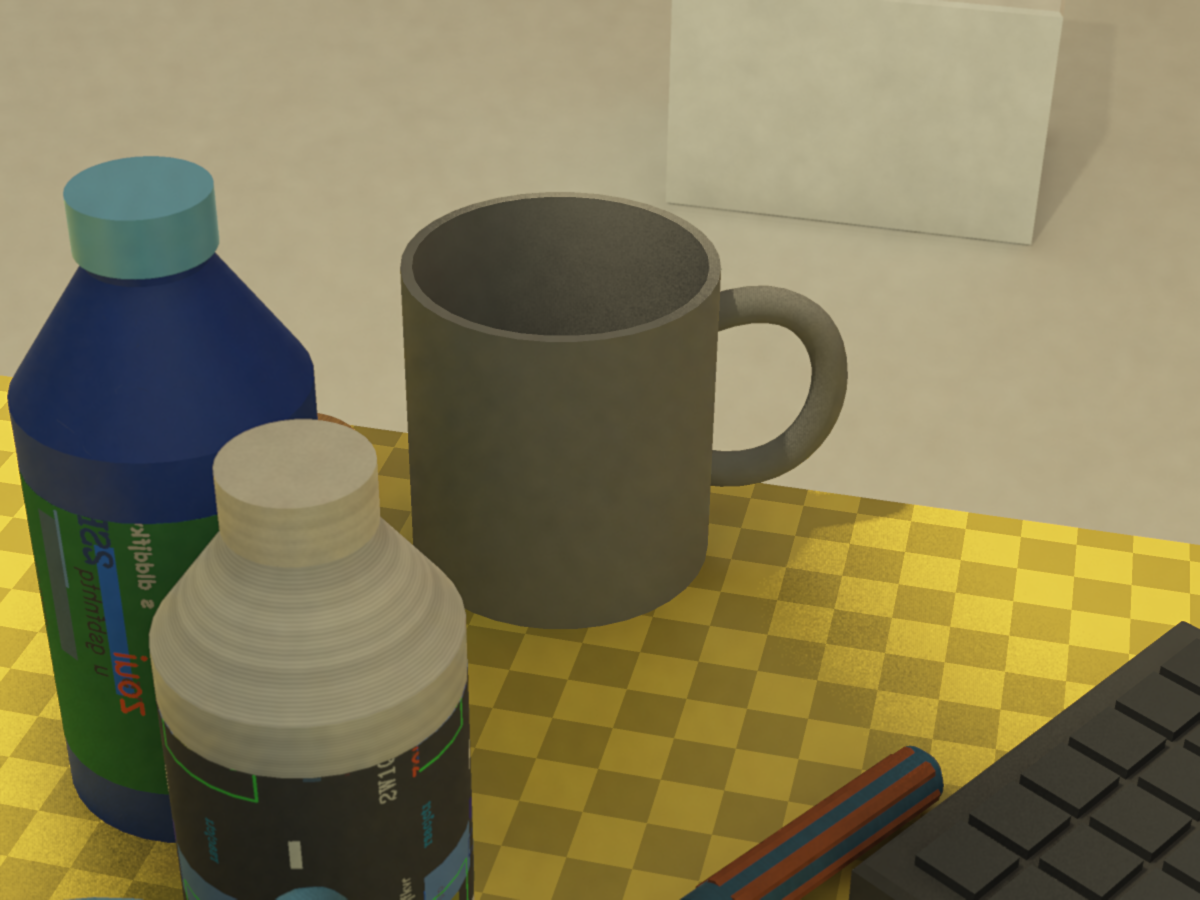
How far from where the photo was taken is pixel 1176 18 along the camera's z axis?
2583mm

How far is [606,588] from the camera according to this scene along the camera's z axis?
531mm

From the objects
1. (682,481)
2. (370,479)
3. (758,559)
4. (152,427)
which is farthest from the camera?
(758,559)

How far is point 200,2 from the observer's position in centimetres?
259.1

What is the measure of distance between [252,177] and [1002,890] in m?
1.828

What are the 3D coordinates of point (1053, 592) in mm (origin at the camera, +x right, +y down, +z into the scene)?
(123, 38, 552)

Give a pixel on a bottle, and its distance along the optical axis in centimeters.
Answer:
(314, 687), 37.3 centimeters

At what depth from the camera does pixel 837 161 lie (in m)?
2.046

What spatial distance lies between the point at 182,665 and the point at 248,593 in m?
0.020

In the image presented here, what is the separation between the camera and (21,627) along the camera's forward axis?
0.534 metres

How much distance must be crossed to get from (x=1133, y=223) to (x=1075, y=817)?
1725mm

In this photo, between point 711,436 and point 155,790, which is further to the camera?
point 711,436

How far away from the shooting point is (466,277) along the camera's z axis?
1.826 feet

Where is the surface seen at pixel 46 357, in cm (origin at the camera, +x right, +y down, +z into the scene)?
(-11.4, -1.9, 42.0)

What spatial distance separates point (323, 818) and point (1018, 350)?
156.1 centimetres

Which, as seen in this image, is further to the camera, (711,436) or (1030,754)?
(711,436)

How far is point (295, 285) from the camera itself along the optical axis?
6.442 ft

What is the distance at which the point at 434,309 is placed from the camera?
1.645 ft
